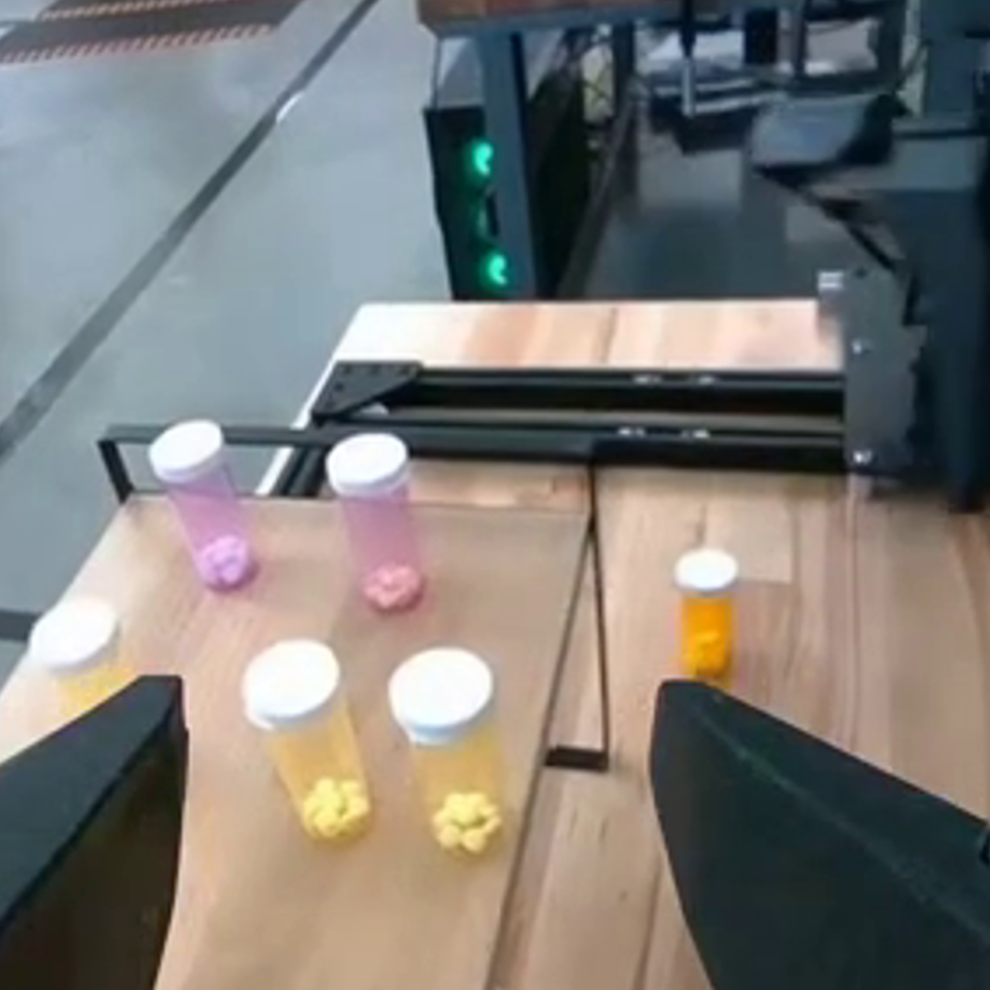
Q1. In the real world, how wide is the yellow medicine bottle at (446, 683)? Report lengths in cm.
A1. 2.2 centimetres

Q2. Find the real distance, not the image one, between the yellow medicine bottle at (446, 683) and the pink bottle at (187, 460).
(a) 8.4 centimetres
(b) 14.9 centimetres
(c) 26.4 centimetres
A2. b

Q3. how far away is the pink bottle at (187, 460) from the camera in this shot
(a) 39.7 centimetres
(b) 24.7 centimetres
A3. a

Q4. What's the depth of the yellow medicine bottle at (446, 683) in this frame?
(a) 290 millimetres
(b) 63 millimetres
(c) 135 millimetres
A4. a

